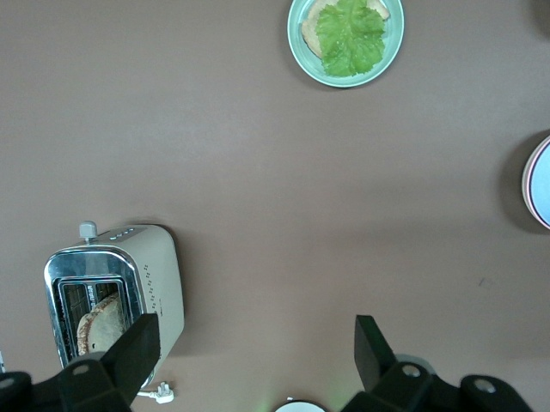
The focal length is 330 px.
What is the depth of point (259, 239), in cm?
66.2
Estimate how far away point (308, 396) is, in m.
0.717
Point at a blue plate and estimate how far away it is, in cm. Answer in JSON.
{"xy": [312, 64], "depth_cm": 58.9}
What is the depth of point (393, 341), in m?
0.686
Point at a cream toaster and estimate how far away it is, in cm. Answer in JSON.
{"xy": [115, 276], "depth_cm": 50.3}
